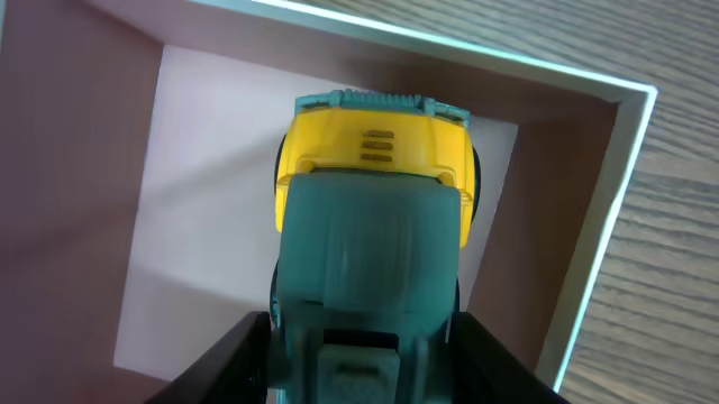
### Using depth, how far is the surface at (x=269, y=191) from the surface at (x=157, y=91)? Reply in plain English.
Going straight from the surface at (x=269, y=191) to the surface at (x=157, y=91) covers 80 millimeters.

### I'd like to know which is nearer the camera: the surface at (x=269, y=191) or the surface at (x=346, y=164). Reply in plain English.
Comparing the surface at (x=269, y=191) and the surface at (x=346, y=164), the smaller distance from the camera belongs to the surface at (x=346, y=164).

### How far back from the lens is the surface at (x=240, y=164)? Reply in plain English.
As far as I can tell, the surface at (x=240, y=164) is 196 millimeters from the camera.

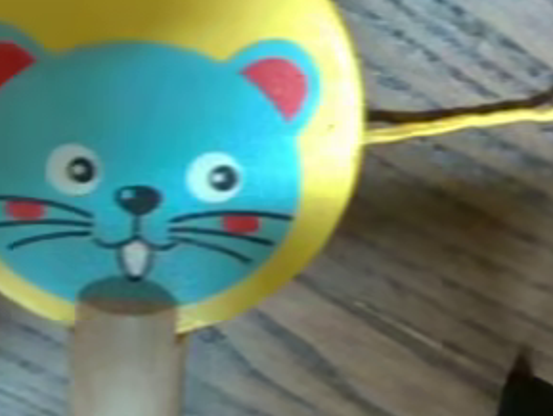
### Using depth, how far is the surface at (x=18, y=211) from the surface at (x=460, y=133)? Reply in plain English.
Going straight from the surface at (x=18, y=211) to the surface at (x=460, y=133) covers 54 millimeters.

### How far back from the lens is the surface at (x=121, y=0)? Reply in plain English.
As far as I can tell, the surface at (x=121, y=0) is 58 millimeters from the camera.

